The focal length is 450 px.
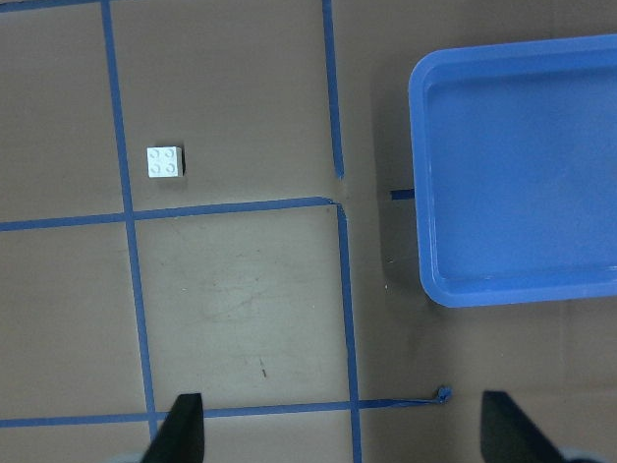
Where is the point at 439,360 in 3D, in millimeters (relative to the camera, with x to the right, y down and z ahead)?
(151, 148, 522)

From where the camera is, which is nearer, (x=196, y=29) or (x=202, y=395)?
(x=196, y=29)

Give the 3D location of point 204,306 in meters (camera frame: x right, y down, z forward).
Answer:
(-0.120, 0.087, 0.528)

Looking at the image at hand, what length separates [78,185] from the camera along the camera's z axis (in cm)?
52.0

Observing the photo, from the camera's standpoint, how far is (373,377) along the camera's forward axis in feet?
1.733

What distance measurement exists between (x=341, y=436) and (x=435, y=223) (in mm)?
274

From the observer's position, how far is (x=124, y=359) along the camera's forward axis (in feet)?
1.770

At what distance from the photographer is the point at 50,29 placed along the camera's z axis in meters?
0.501

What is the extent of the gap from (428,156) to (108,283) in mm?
392

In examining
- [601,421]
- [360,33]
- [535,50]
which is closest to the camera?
[535,50]

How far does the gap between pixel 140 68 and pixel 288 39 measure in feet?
0.544

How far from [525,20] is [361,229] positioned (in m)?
0.280

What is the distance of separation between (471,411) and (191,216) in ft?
1.293

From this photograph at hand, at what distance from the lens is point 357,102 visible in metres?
0.495

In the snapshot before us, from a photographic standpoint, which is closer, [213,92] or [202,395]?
[213,92]

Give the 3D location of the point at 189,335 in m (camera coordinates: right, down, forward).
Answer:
(-0.140, 0.122, 0.533)

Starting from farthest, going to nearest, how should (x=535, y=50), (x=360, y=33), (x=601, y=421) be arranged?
1. (x=601, y=421)
2. (x=360, y=33)
3. (x=535, y=50)

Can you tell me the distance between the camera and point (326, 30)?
48.9cm

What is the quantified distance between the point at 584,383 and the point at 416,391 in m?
0.192

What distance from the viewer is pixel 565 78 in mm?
479

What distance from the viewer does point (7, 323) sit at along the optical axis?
1.772 ft

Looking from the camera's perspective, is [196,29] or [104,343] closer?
[196,29]

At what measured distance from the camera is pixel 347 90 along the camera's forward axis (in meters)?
0.494
